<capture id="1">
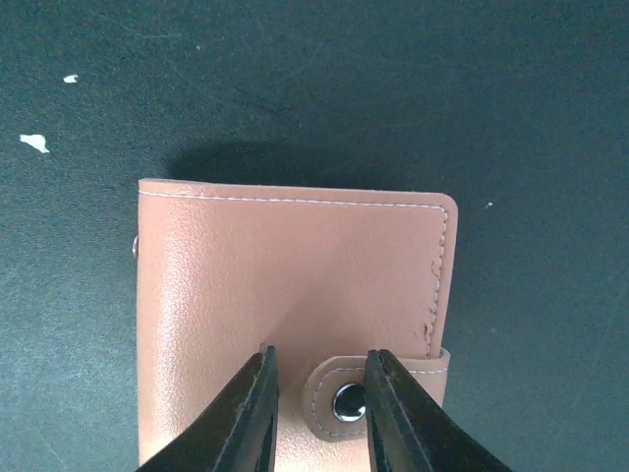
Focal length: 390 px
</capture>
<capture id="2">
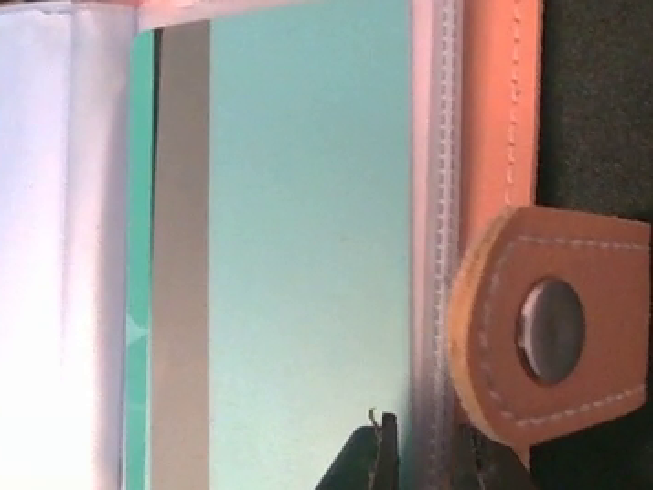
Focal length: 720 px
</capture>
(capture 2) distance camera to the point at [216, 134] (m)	0.117
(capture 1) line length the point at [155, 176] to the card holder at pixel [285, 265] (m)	0.042
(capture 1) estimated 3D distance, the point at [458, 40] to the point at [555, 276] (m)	0.077
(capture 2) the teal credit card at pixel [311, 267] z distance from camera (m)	0.108
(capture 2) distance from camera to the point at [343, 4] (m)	0.106
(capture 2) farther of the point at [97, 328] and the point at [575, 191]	point at [97, 328]
